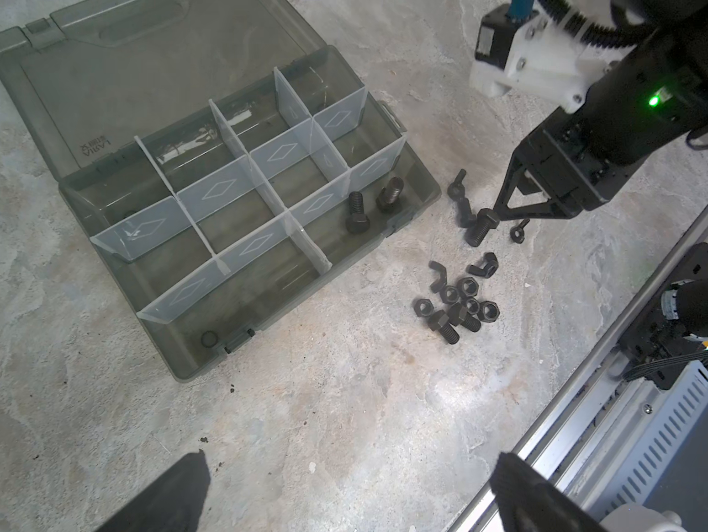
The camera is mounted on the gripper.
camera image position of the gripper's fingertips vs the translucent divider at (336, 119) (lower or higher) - lower
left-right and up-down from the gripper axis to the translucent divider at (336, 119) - left by 1.8 cm and up by 9.1 cm
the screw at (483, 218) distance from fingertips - 32.5 cm
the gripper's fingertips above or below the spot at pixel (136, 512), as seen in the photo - above
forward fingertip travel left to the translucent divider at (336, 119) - 30.7 cm
